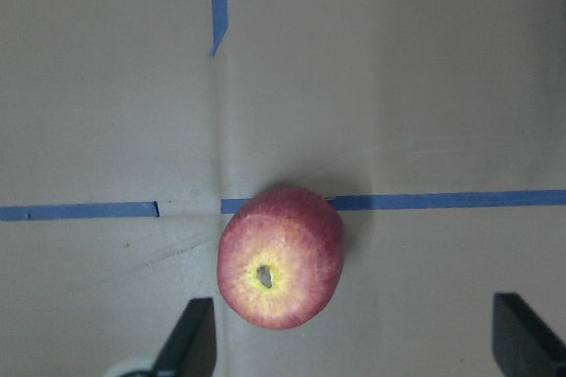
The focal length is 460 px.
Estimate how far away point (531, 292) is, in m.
0.300
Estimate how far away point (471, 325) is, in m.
0.303
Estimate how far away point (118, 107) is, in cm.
30.1
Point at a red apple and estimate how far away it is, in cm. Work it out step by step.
Position in the image: (281, 246)
Edges: (280, 188), (280, 328)
Size in pixels = 328 - 188 = 140 px
Real size ≈ 7.7 cm
Depth = focal length · real size / size in pixels = 460 · 7.7 / 140 = 25.3 cm
